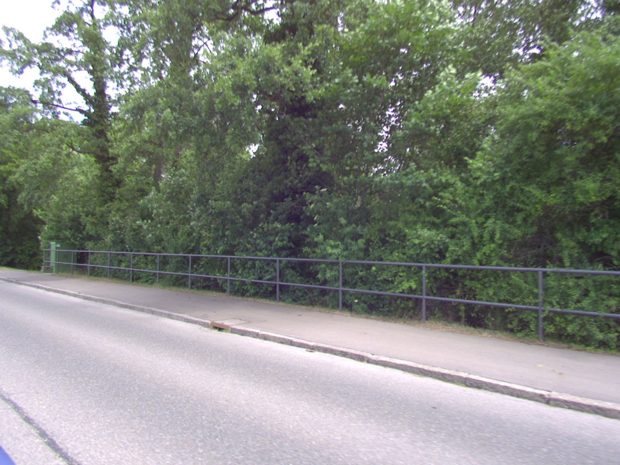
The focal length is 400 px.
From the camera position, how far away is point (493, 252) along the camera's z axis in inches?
281

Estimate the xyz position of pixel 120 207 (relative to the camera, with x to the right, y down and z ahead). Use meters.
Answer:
(-8.64, -1.08, 17.90)

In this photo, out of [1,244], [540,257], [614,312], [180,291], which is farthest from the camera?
[1,244]

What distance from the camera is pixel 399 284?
8408 mm

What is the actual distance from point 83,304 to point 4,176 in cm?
2111

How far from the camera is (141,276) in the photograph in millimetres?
15071

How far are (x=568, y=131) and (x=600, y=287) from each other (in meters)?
2.70

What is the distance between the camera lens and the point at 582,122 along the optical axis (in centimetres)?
622

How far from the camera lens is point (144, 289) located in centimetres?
1348

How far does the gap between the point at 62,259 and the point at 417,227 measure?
67.3 ft

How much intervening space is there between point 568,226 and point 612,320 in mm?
1693

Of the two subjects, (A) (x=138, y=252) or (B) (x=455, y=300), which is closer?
(B) (x=455, y=300)

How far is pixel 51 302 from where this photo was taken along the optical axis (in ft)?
35.6

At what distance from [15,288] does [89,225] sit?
178 inches

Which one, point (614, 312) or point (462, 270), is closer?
point (614, 312)

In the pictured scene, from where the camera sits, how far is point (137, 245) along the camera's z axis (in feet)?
52.0

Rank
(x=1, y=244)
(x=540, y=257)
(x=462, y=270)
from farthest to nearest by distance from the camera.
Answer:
(x=1, y=244)
(x=540, y=257)
(x=462, y=270)

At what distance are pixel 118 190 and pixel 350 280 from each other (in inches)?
536

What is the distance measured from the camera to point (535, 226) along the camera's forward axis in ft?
23.1

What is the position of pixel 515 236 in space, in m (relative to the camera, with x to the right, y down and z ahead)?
(3.50, 0.07, 6.96)

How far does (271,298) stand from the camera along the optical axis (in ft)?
35.3

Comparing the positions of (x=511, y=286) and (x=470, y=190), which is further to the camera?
(x=470, y=190)

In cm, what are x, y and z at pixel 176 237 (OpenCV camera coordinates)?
(-496, 17, 1463)
